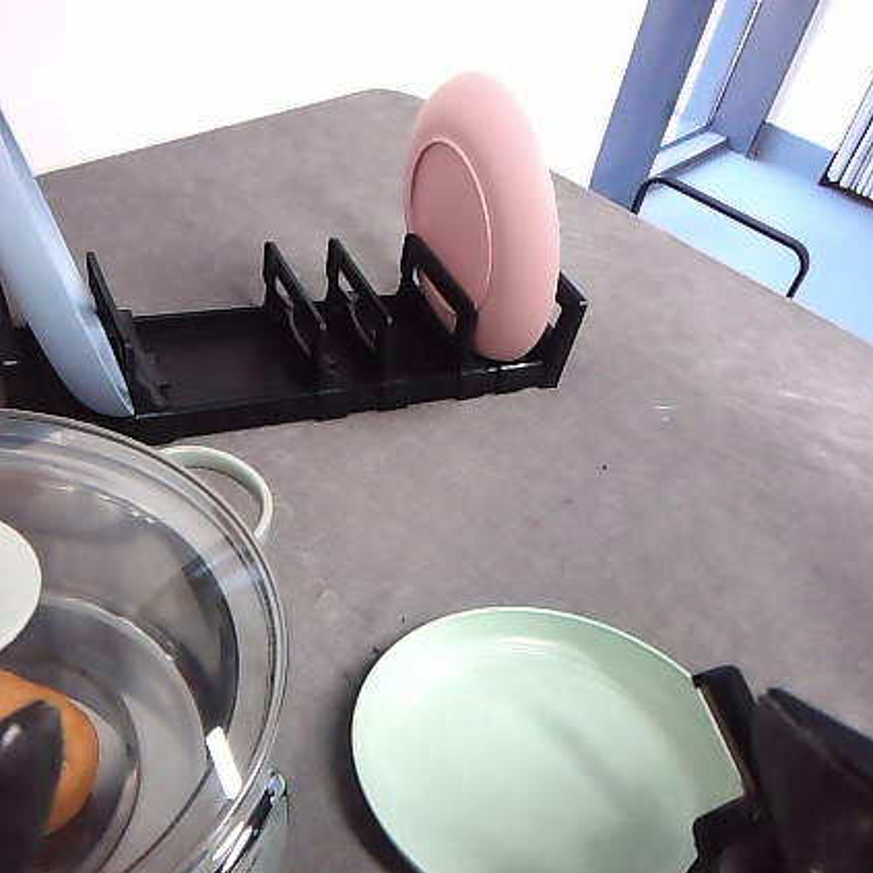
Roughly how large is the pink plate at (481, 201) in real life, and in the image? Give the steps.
Real size ≈ 17.6 cm
Edge pixels: (429, 99), (544, 328)
Apparent size = √((544 - 429)² + (328 - 99)²) = 256 px
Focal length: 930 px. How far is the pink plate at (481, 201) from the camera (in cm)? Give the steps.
Distance = focal length · real size / apparent size = 930 · 17.6 / 256 = 63.9 cm
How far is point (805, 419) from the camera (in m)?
0.790
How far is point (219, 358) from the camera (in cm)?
68.3
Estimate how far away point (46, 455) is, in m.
0.405
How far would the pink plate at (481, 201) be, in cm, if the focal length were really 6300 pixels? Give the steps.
Distance = focal length · real size / apparent size = 6300 · 17.6 / 256 = 433.1 cm
